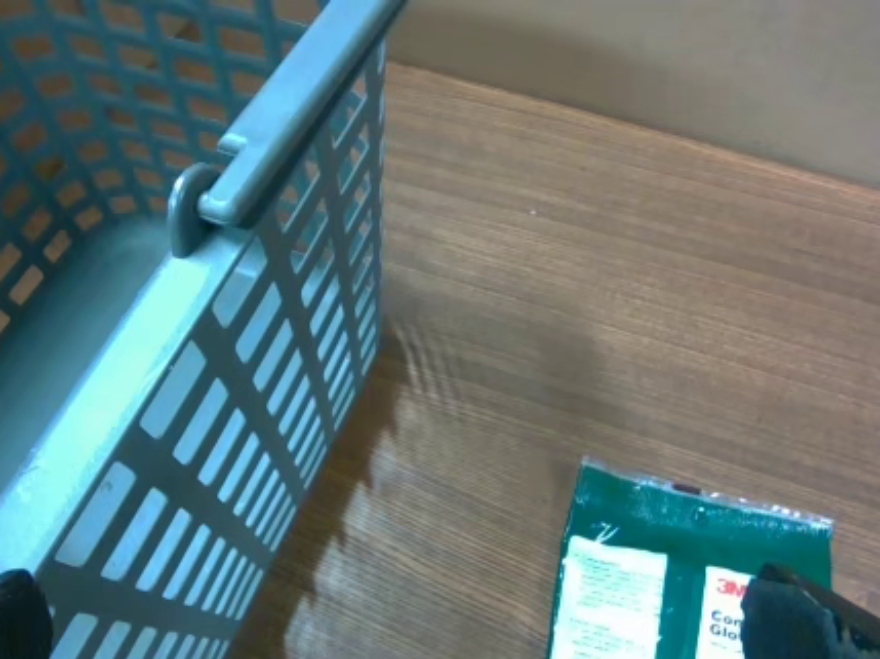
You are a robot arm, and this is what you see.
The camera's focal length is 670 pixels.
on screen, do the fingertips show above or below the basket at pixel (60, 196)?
below
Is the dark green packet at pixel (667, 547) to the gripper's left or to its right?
right
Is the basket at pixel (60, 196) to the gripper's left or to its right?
left
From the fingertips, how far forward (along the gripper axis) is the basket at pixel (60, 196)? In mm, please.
368
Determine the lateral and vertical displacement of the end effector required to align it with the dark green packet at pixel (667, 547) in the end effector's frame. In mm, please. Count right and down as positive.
[149, 176]
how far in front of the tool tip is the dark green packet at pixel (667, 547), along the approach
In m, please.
0.216
